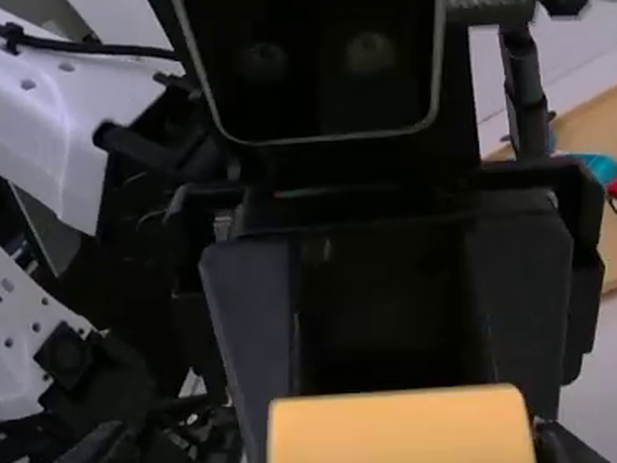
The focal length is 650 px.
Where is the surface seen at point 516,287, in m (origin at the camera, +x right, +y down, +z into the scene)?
(0.040, 0.011, 0.124)

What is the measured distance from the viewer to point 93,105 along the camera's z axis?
0.847ft

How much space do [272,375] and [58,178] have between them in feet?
0.574

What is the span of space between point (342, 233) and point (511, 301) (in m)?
0.038

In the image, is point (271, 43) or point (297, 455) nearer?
point (297, 455)

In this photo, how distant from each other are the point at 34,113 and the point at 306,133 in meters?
0.159

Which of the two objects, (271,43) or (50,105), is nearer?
(271,43)

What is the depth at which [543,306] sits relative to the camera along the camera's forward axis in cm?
12.2

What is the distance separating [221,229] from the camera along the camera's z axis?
0.534 feet

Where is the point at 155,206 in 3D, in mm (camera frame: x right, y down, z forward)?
(-59, -10, 254)

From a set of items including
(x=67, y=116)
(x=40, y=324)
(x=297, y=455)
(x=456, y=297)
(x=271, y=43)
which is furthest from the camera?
(x=40, y=324)

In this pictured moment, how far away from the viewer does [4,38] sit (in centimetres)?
27.0

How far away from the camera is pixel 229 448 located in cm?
51.0

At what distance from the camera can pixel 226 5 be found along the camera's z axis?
0.110m

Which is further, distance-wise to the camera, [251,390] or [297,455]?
[251,390]

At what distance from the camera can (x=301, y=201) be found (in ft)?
0.490

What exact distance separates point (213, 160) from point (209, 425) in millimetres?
351

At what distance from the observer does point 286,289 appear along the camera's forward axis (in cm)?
12.9

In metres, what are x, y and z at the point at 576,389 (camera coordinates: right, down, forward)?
(0.167, 0.098, 0.402)

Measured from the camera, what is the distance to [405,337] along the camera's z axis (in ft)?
0.500

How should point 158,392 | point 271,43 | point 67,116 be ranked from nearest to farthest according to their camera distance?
point 271,43
point 67,116
point 158,392

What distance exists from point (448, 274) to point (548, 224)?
0.95 inches
